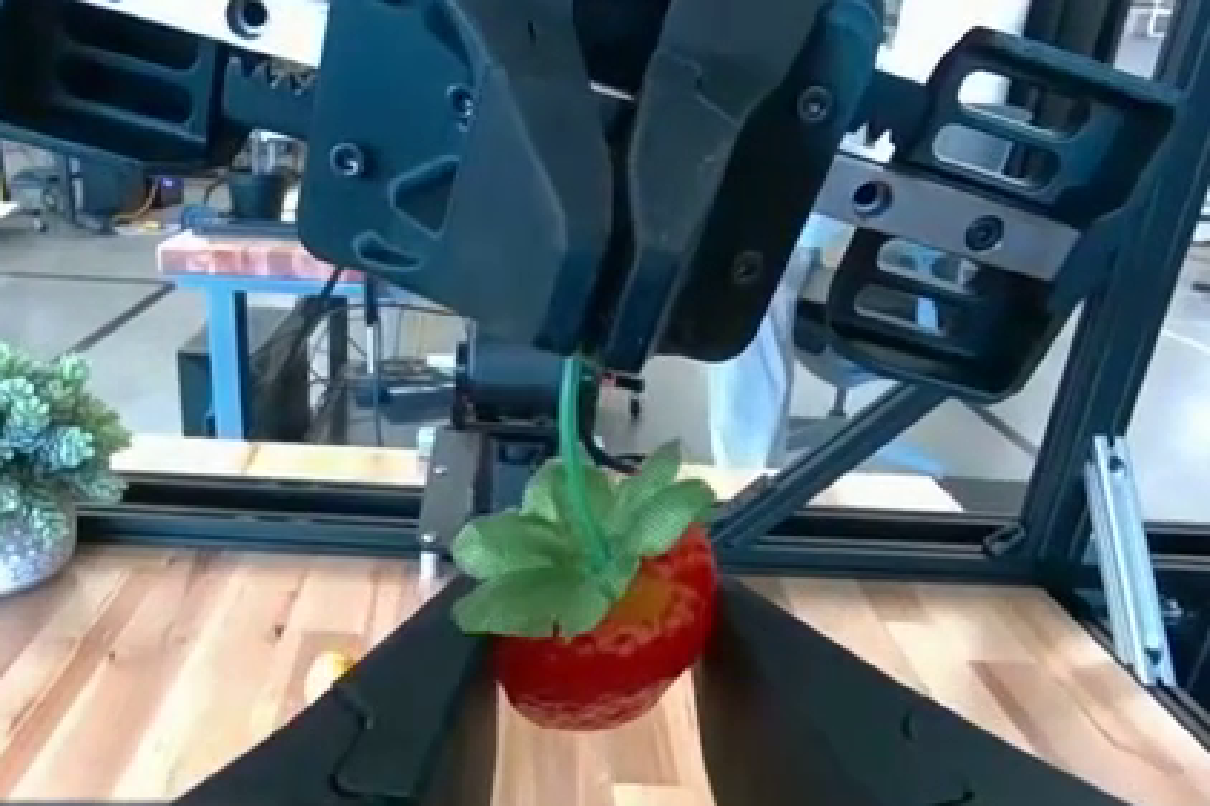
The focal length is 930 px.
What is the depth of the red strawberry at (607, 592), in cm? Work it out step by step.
Real span ≈ 2.7 cm
Endpoints: (528, 491), (676, 681)
Span in the image = √((676 - 528)² + (681 - 491)²) = 241 px
Distance from the camera = focal length · real span / span in the image = 930 · 2.7 / 241 = 10.4 cm
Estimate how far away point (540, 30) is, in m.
0.12
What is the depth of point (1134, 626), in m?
0.55
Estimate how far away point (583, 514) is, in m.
0.10
